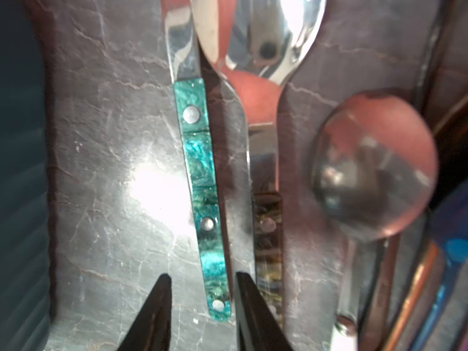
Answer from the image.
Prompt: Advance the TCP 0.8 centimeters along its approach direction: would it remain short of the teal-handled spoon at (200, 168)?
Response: Yes

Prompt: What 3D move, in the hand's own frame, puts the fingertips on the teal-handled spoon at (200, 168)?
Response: 0.2 centimeters left / 4.1 centimeters up / 2.1 centimeters forward

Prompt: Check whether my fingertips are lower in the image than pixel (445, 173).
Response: Yes

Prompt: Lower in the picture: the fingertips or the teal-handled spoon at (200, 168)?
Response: The fingertips

